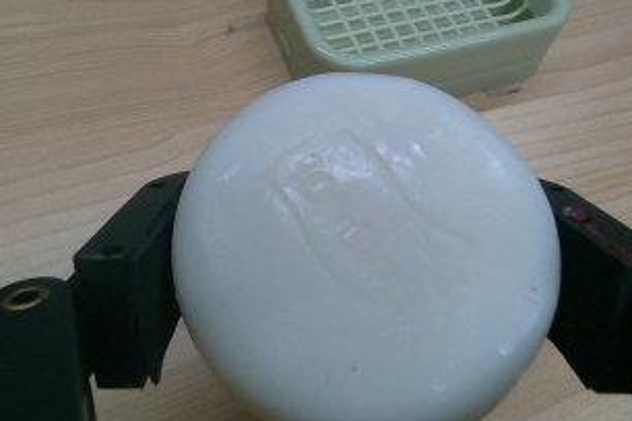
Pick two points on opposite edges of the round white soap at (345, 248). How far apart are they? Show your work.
True span ≈ 6.1 cm
Opposite edges: (174, 248), (556, 248)
Span in the image = 556 - 174 = 382 px
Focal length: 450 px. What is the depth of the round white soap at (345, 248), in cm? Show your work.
Distance from the camera = focal length * true span / span in the image = 450 * 6.1 / 382 = 7.2 cm
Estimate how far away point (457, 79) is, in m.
0.193
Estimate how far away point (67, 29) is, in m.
0.210
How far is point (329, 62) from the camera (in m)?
0.170
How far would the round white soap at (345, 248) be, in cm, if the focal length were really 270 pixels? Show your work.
Distance from the camera = focal length * true span / span in the image = 270 * 6.1 / 382 = 4.3 cm
